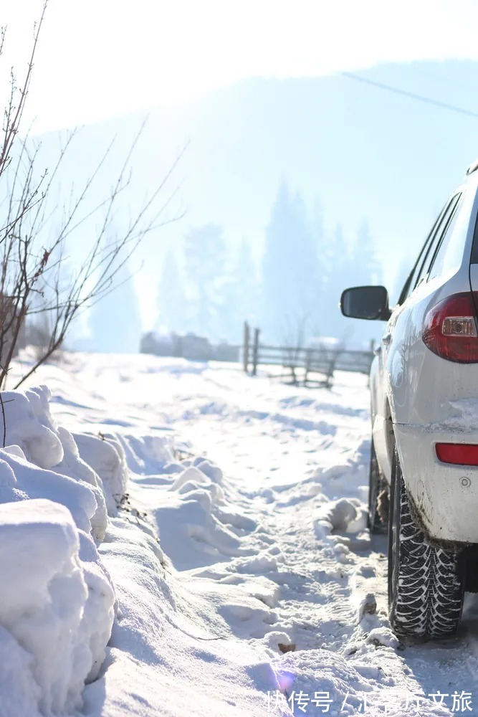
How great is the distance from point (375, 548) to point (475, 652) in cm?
178

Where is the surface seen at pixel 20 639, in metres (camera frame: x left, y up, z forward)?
(0.49, -0.63, 1.49)

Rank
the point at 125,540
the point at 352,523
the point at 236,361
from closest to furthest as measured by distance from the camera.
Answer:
the point at 125,540 → the point at 352,523 → the point at 236,361

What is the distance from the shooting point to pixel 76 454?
3.05 m

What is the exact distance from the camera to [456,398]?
1997 mm

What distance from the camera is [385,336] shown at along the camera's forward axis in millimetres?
3430

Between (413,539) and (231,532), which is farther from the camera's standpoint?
(231,532)

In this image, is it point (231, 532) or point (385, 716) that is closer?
point (385, 716)

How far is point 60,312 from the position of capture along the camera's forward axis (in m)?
4.14

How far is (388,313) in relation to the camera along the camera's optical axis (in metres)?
3.85

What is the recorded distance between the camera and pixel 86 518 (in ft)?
6.83

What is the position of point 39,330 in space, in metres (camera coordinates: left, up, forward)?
(6.34, 0.90, 21.06)

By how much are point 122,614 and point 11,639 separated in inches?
26.8

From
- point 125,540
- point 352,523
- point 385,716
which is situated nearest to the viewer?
point 385,716

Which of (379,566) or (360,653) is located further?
(379,566)

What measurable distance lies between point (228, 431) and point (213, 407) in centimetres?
227

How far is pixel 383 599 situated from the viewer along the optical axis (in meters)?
3.15

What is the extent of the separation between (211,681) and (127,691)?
15.3 inches

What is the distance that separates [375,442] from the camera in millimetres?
3664

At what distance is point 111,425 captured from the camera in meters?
6.89

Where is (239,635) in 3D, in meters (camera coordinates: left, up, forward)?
(0.00, -1.15, 2.76)

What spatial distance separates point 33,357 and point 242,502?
1612 cm

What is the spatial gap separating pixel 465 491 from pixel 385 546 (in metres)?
2.34
